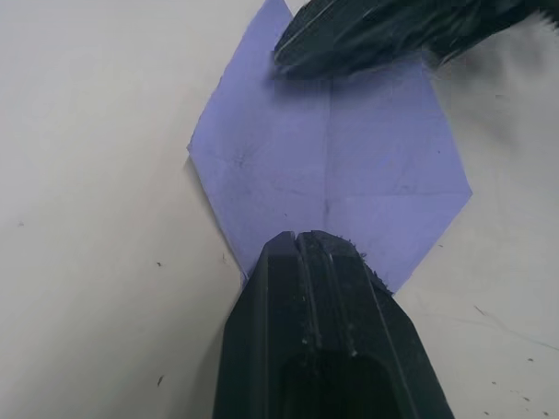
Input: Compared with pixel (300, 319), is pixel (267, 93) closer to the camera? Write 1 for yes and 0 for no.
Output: 0
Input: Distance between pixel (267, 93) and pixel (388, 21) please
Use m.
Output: Roughly 0.041 m.
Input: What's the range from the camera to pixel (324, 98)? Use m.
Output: Close to 0.119 m.
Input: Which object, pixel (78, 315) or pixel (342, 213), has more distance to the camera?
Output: I'd go with pixel (342, 213).
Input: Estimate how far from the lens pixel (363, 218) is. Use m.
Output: Looks like 0.105 m.
